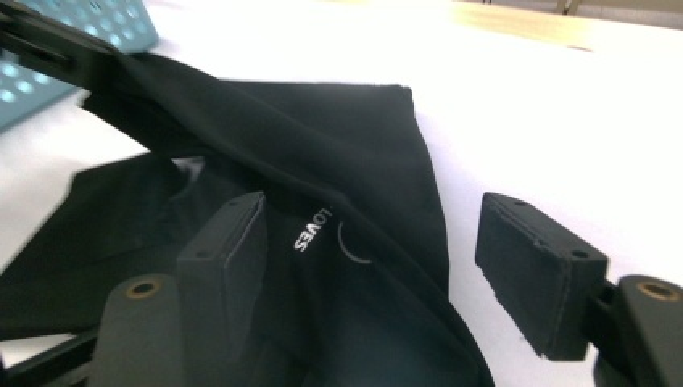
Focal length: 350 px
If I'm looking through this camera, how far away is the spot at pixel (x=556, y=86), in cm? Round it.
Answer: It's roughly 25 cm from the lens.
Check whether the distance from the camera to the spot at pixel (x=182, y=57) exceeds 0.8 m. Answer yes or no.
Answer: no
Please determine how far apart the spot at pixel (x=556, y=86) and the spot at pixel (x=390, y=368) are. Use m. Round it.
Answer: Just about 0.24 m.
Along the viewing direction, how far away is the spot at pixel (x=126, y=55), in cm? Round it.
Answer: Estimated at 18 cm.
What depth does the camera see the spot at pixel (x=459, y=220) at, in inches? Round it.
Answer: It's about 8 in away.
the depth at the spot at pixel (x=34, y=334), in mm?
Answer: 177 mm or so.
